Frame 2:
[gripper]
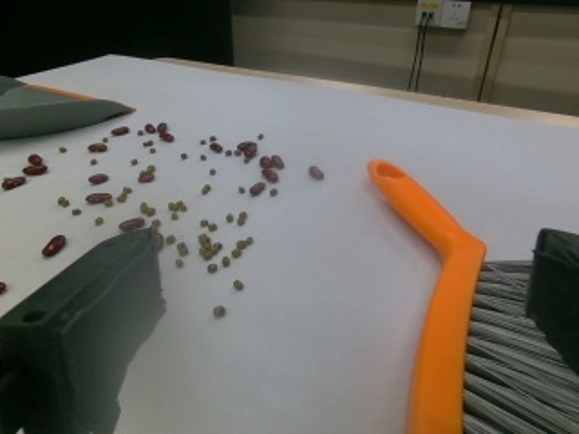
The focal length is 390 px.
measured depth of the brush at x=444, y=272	17 cm
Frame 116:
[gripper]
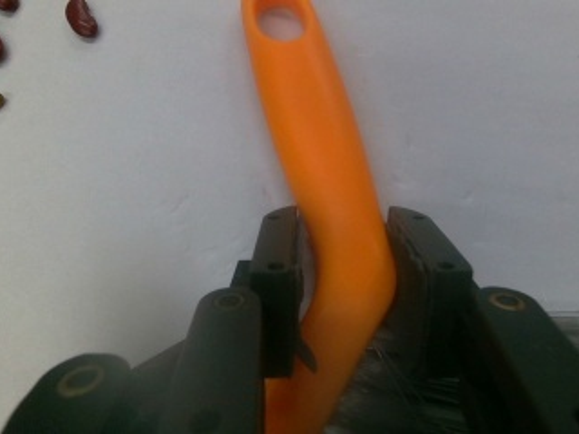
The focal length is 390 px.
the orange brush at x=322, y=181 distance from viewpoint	9 cm
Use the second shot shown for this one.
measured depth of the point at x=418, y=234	8 cm
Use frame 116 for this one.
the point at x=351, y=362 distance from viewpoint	8 cm
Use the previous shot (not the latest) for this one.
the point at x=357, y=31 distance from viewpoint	144 cm
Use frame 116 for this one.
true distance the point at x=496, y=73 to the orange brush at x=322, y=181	8 cm
